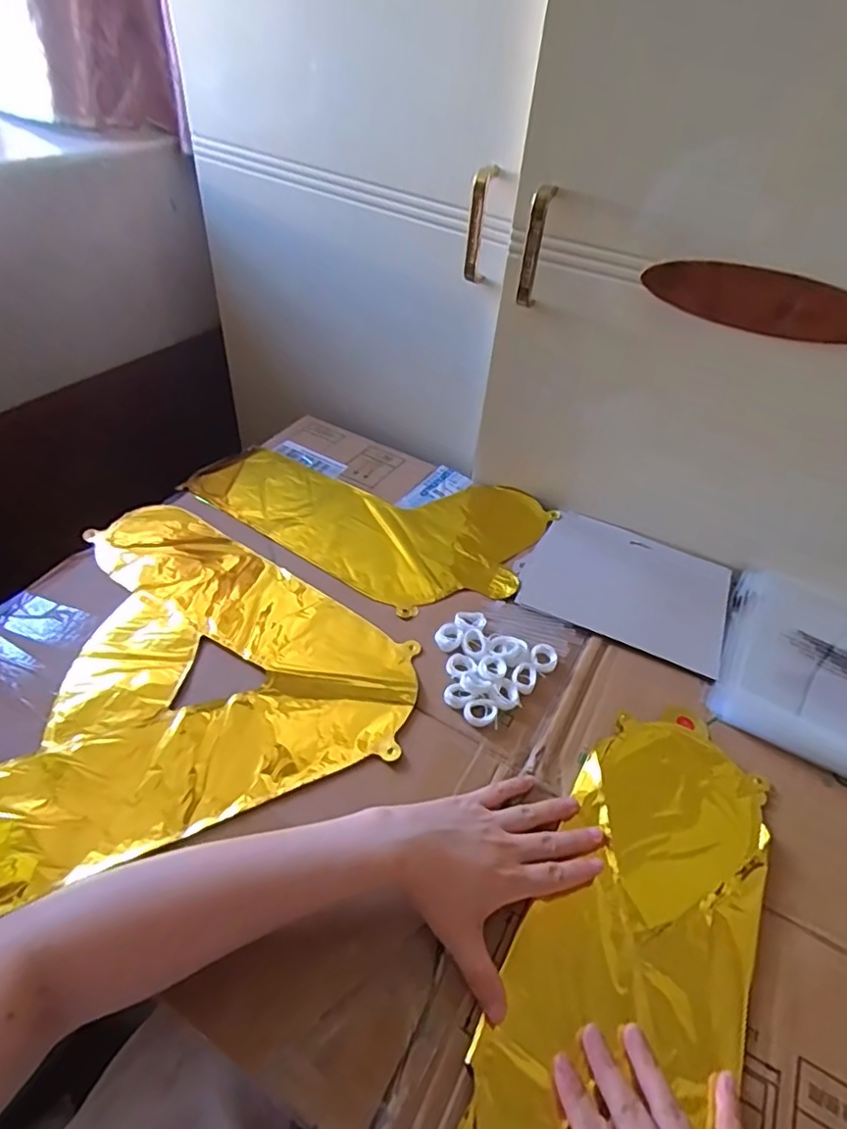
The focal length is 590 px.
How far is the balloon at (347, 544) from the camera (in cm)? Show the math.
Edges: (184, 482), (540, 540)
Physical span: about 41.8 cm
Span in the image = sqrt((540 - 184)^2 + (540 - 482)^2) = 361 px
Distance from the camera = focal length * physical span / span in the image = 590 * 41.8 / 361 = 68.3 cm
